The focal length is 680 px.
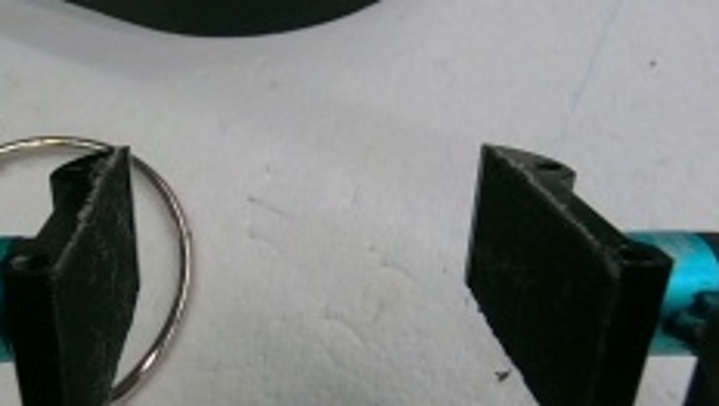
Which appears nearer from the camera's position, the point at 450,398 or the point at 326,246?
the point at 450,398

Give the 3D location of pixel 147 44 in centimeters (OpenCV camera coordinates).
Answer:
(-6.8, -5.1, 21.1)

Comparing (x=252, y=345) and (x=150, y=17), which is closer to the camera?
(x=252, y=345)

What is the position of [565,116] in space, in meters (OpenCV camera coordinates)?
(0.055, -0.023, 0.195)

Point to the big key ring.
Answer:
[159, 271]

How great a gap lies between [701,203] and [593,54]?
0.184 ft

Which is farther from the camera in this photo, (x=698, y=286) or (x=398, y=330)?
(x=398, y=330)

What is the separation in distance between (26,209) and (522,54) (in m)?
0.149

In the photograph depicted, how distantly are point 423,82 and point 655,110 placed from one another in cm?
6.2

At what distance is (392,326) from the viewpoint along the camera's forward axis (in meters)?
0.154

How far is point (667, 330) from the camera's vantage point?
0.086m

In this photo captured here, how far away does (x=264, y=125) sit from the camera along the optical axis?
0.626 feet

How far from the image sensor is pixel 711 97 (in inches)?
7.87

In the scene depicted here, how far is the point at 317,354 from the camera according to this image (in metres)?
0.149

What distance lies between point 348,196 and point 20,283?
0.112m

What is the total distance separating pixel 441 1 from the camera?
0.225 m

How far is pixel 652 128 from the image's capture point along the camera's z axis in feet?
0.632

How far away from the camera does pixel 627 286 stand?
0.079 metres
